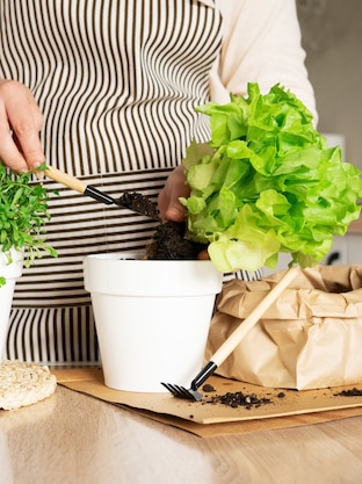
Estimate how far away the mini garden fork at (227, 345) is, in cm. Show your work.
Endpoints: (166, 390), (300, 268)
Physical span: about 18.9 cm
Span in the image = sqrt((300 - 166)^2 + (390 - 268)^2) = 181 px
Focal length: about 870 px
Depth = focal length * physical span / span in the image = 870 * 18.9 / 181 = 90.8 cm
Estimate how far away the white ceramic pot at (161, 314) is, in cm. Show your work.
Endpoints: (84, 285), (222, 285)
Physical span: about 14.4 cm
Span in the image = 222 - 84 = 138 px
Depth = focal length * physical span / span in the image = 870 * 14.4 / 138 = 90.8 cm
